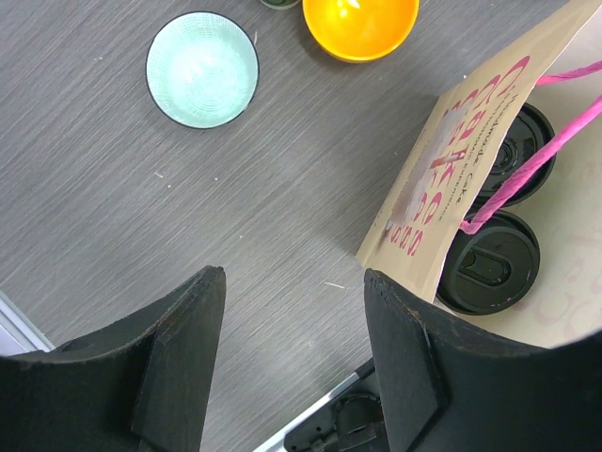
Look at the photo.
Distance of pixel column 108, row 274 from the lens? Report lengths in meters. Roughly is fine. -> About 0.44m.
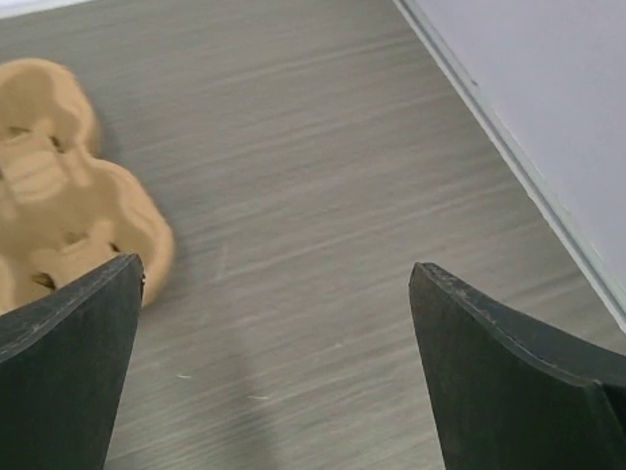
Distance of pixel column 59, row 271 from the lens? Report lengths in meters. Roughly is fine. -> About 0.32m.
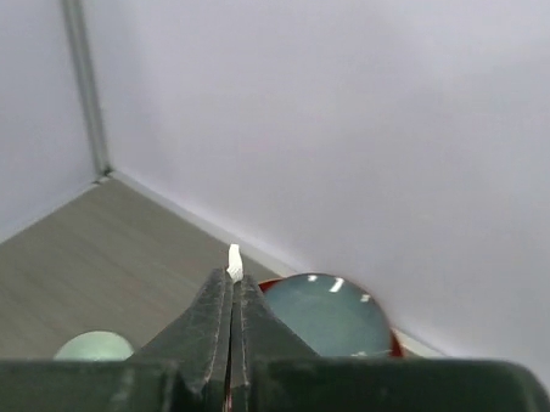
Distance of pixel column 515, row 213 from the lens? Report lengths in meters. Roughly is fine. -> About 0.57m.
